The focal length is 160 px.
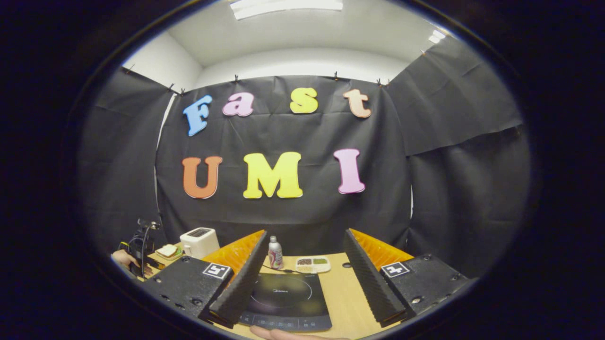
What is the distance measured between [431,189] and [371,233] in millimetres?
528

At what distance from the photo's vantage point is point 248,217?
87.2 centimetres

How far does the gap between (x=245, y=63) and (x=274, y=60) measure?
410mm

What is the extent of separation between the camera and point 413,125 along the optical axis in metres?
0.820

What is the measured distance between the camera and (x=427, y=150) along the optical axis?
0.710 meters

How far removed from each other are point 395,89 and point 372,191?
1007 millimetres

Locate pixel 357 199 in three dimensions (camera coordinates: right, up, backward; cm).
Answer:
(35.1, -19.6, -94.8)

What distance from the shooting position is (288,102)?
3.397ft

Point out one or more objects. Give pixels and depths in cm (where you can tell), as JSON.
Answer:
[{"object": "cooktop", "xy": [283, 295]}, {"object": "small divided dish", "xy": [312, 264], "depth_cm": 61.0}]

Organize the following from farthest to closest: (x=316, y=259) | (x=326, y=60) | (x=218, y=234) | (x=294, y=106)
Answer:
(x=326, y=60) > (x=294, y=106) > (x=218, y=234) > (x=316, y=259)

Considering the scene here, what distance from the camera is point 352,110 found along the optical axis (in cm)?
104.1

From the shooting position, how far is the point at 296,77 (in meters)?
1.074

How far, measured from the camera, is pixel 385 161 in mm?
971

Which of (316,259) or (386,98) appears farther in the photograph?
(386,98)

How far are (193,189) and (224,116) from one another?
2.090 feet

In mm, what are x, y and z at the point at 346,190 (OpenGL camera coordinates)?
(272, -122, -944)

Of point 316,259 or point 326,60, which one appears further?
point 326,60

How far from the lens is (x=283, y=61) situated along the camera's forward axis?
1.267 metres
